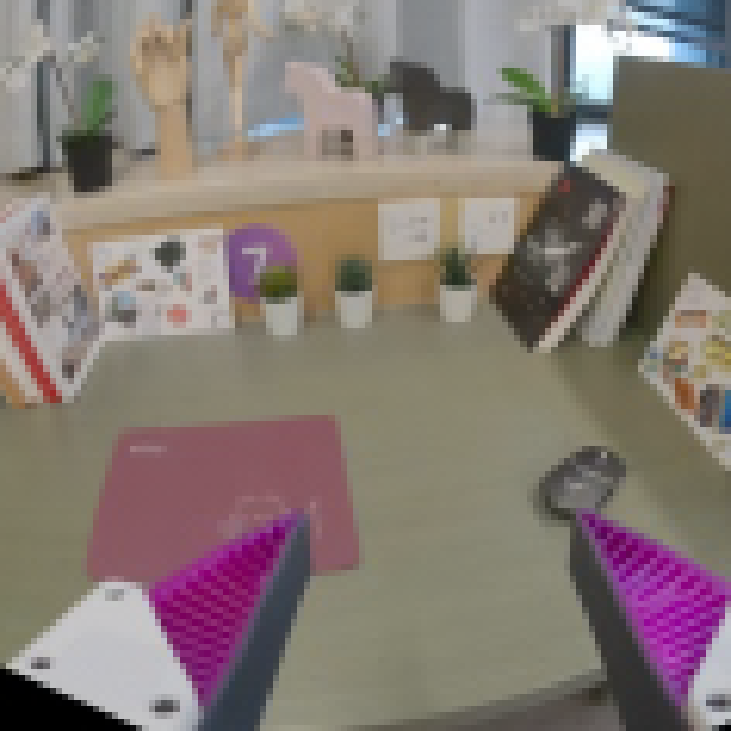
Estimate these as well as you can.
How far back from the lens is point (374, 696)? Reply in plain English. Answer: From where the picture was taken, point (374, 696) is about 0.342 m away.
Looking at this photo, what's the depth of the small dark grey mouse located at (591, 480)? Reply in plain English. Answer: The small dark grey mouse located at (591, 480) sits 0.469 m from the camera.
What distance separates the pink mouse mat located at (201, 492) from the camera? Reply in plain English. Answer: The pink mouse mat located at (201, 492) sits 0.523 m from the camera.
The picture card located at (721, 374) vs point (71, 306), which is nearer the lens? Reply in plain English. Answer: Checking the picture card located at (721, 374) against point (71, 306), the one with less depth is the picture card located at (721, 374).
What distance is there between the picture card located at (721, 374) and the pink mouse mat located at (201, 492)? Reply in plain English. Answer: In the real scene, the picture card located at (721, 374) and the pink mouse mat located at (201, 492) are separated by 0.575 m, point to point.
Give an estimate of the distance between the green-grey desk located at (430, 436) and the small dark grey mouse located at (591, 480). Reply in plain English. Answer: The real-world distance between the green-grey desk located at (430, 436) and the small dark grey mouse located at (591, 480) is approximately 0.183 m.
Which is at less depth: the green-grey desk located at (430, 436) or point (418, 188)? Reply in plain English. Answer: The green-grey desk located at (430, 436) and point (418, 188) differ in depth, and the closer of them is the green-grey desk located at (430, 436).
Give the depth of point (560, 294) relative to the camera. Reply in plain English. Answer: The distance between the lens and point (560, 294) is 0.675 m.
